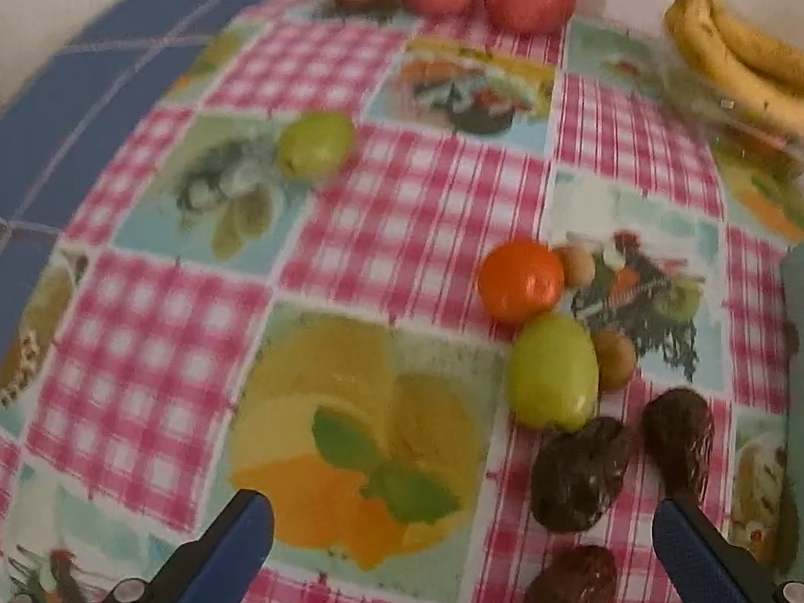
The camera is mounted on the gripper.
If a crop mistakenly cut the wrinkled dark brown pear-shaped fruit seen at (676,421) out of the photo, which half was kept, right or left?
left
Looking from the camera, on which side of the green pear-like fruit seen at (552,378) would you fail to find the wrinkled dark brown pear-shaped fruit seen at (676,421), right or left?
left
